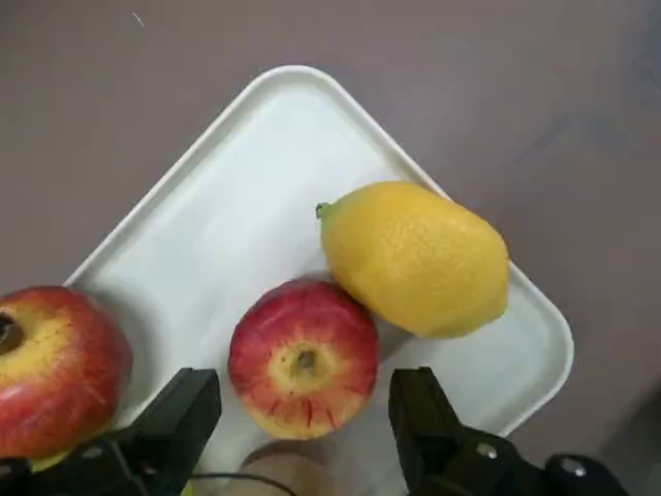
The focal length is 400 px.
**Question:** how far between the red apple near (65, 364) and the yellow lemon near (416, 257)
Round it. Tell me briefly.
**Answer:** ~6 inches

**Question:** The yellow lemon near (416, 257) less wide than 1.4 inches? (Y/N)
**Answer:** N.

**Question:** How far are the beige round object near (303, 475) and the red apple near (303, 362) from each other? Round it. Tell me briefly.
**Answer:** They're about 3 inches apart.

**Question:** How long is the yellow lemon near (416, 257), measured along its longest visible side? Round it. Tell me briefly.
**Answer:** Probably 4 inches.

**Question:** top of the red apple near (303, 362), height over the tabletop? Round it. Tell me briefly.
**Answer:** It reaches 2 inches.

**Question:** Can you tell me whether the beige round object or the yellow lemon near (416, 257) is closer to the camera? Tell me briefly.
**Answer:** Looks like the yellow lemon.

